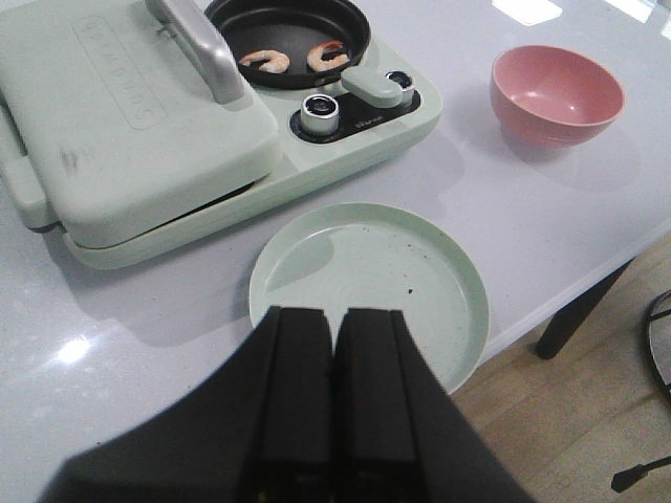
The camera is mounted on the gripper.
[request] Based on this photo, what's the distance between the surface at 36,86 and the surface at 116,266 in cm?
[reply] 15.1 centimetres
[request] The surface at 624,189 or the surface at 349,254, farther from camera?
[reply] the surface at 624,189
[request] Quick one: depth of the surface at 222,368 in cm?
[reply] 8.7 centimetres
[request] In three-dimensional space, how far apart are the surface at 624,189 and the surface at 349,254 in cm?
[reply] 29.9 centimetres
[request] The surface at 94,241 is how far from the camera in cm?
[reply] 34.7 centimetres
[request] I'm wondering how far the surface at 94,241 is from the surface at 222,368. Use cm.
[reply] 29.6 centimetres
